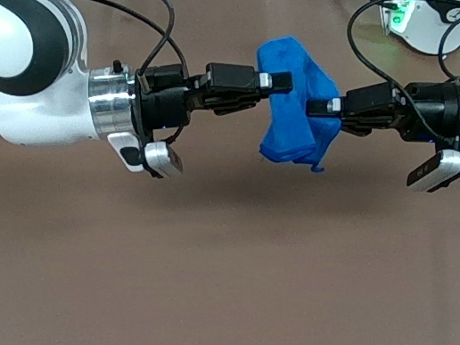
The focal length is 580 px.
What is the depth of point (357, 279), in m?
1.111
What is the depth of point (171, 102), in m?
0.676
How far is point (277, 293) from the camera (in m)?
1.099
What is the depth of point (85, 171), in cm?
120.1
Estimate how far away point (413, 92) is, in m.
0.717
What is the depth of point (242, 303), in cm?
109.9
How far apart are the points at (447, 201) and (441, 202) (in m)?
0.013
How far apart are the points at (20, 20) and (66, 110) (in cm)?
13.7
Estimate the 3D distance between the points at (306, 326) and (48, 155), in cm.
62.9
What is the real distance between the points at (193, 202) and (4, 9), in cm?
66.0
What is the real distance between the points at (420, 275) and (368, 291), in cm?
10.7
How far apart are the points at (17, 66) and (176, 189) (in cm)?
63.2
